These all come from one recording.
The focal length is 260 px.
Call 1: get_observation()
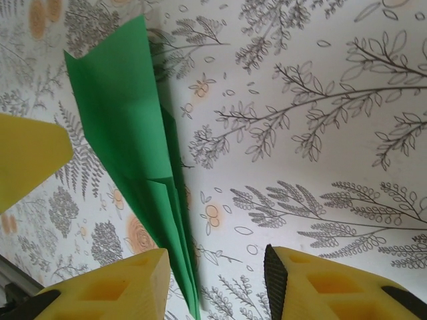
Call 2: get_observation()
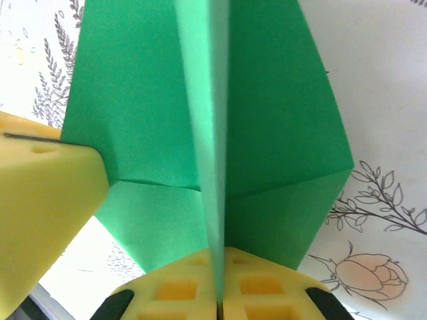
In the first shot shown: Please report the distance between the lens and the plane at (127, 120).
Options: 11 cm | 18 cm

18 cm

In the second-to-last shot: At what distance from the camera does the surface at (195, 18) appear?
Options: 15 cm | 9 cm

15 cm

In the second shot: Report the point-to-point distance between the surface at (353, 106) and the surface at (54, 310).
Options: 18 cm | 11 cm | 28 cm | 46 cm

28 cm

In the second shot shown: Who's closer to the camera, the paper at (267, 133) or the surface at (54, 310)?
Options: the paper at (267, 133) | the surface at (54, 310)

the paper at (267, 133)

